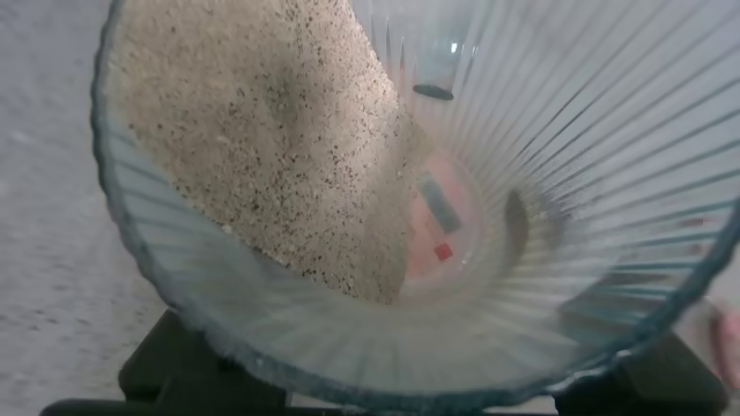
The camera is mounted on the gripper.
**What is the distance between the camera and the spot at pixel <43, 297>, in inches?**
7.4 inches

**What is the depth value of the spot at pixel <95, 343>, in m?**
0.195 metres

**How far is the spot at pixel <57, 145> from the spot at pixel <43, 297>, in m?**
0.083 metres

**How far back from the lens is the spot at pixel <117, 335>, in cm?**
20.1 centimetres

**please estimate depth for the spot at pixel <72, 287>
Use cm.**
19.5 centimetres

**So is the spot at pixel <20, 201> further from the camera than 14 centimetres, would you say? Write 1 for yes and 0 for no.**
1

